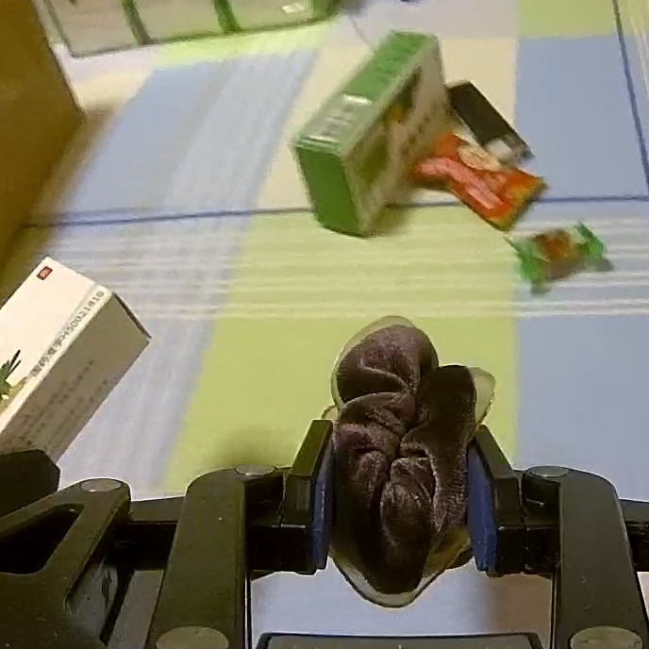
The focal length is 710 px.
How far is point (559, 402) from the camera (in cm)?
28.9
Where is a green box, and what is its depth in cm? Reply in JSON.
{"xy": [360, 148], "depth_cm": 34.5}
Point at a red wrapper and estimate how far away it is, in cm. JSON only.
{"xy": [496, 191], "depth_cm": 36.9}
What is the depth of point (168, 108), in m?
0.491
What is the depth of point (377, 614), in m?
0.237
